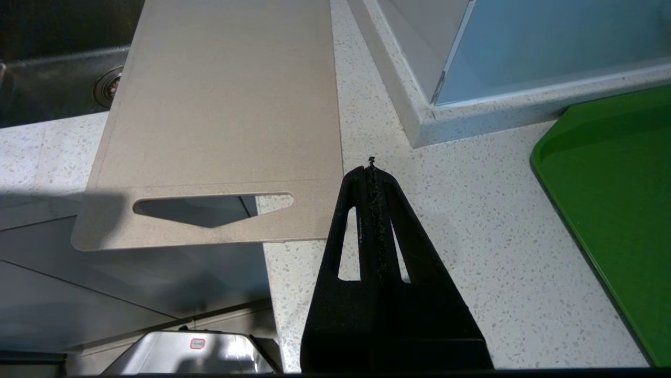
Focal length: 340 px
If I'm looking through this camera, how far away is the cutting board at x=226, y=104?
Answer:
381 millimeters or so.
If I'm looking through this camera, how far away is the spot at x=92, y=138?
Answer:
367 millimeters or so.
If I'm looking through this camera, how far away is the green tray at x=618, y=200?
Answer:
341 millimeters or so.
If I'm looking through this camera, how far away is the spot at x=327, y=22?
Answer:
447 millimeters or so.
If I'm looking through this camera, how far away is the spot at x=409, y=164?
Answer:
352 millimeters or so.
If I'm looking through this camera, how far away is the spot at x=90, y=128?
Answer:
373 millimeters or so.
